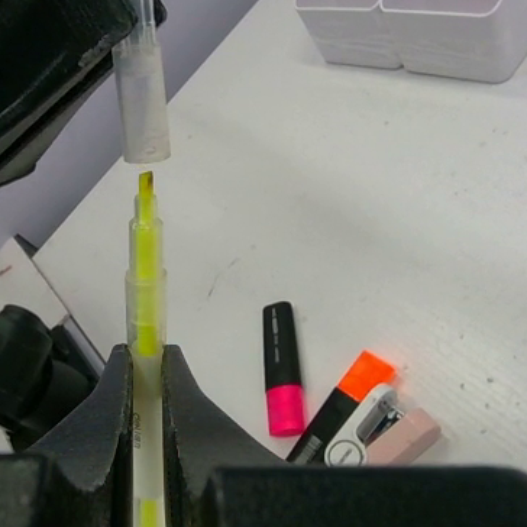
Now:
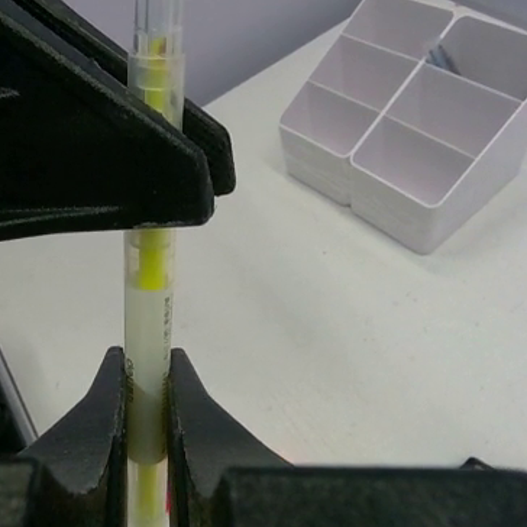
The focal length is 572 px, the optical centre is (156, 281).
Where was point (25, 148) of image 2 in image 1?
moved
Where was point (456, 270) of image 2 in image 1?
out of view
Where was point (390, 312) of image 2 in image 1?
[478, 155]
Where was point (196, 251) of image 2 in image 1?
[245, 175]
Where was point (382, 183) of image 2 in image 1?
[424, 13]
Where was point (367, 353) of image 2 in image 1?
[462, 207]
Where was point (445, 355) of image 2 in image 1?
out of view
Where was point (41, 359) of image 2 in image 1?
[120, 325]
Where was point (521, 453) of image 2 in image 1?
out of view
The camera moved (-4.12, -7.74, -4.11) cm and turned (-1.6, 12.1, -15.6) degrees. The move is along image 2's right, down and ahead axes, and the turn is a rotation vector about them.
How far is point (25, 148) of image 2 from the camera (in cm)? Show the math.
In image 1: it moved, so can't triangulate
Depth: about 9.7 cm
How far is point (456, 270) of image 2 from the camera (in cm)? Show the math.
In image 1: out of view, so can't triangulate
Depth: about 50.7 cm
